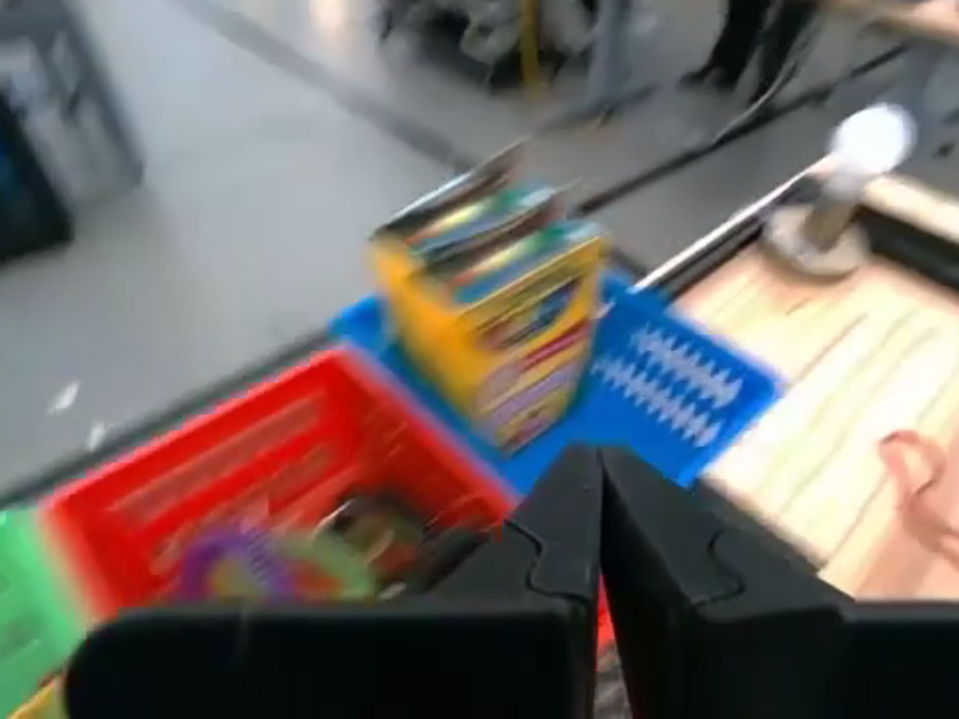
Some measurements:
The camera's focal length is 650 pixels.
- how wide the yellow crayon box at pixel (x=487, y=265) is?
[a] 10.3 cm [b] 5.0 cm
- a
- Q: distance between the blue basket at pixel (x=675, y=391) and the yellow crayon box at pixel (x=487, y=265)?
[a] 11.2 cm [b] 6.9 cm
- a
